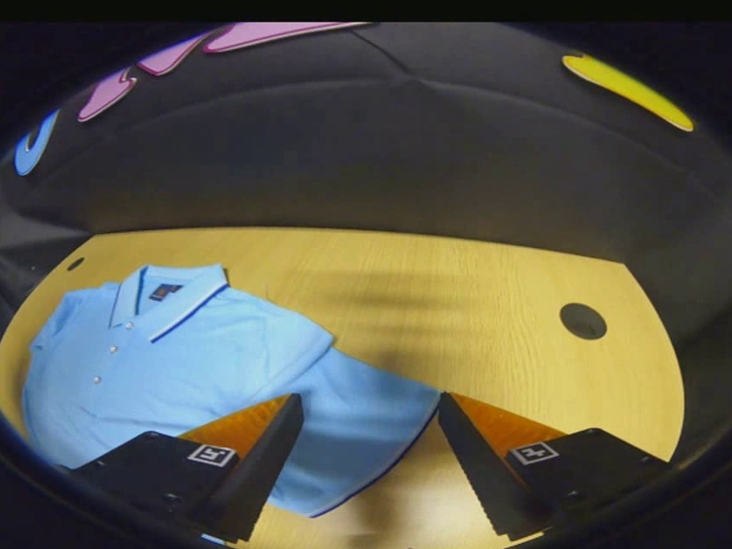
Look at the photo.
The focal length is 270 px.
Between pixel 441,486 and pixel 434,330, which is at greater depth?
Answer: pixel 434,330
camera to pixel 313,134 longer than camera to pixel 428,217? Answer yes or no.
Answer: no
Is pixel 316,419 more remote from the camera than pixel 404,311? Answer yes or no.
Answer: no
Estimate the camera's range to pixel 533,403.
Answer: 16.0 cm
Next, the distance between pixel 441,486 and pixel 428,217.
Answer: 33.2 cm
